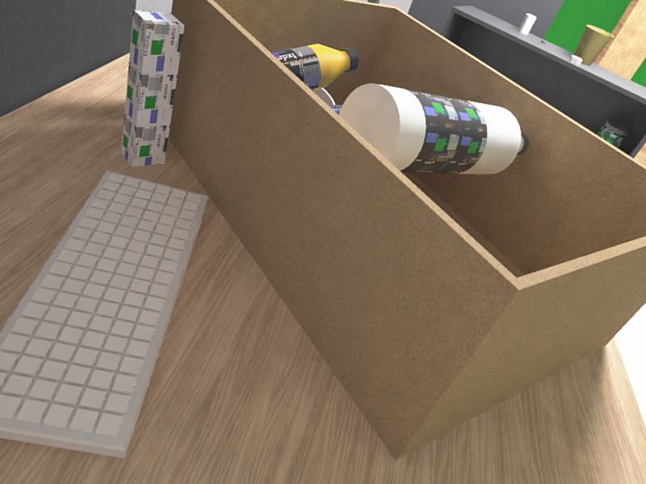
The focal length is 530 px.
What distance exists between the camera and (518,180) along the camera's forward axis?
0.778 metres

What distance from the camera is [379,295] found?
0.468 m

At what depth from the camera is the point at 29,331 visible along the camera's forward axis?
453 mm

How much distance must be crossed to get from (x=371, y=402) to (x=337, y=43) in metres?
0.627

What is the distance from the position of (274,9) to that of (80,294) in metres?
0.514

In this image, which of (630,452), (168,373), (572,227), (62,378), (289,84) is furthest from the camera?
(572,227)

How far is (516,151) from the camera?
0.664 metres

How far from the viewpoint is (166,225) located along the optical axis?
615 mm

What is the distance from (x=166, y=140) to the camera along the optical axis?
71.5cm

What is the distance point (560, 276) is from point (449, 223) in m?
0.088

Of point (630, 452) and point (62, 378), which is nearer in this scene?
point (62, 378)

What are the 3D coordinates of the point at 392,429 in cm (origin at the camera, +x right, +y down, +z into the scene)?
(6.2, 16.9, 48.1)

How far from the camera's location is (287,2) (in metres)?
0.794

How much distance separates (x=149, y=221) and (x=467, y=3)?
6.241 feet

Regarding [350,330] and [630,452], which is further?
[630,452]

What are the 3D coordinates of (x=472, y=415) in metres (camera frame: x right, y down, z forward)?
(0.152, 0.177, 0.542)

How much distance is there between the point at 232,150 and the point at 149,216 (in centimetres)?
12.5

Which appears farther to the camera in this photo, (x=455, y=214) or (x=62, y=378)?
(x=455, y=214)

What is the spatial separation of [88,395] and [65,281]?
0.438 ft

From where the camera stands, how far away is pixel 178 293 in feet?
1.841

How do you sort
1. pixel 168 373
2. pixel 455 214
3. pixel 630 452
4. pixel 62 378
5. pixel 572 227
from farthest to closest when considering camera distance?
pixel 455 214
pixel 572 227
pixel 630 452
pixel 168 373
pixel 62 378

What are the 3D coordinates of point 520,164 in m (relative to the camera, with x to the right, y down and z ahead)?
(0.286, -0.112, 0.772)

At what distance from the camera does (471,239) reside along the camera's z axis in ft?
1.271
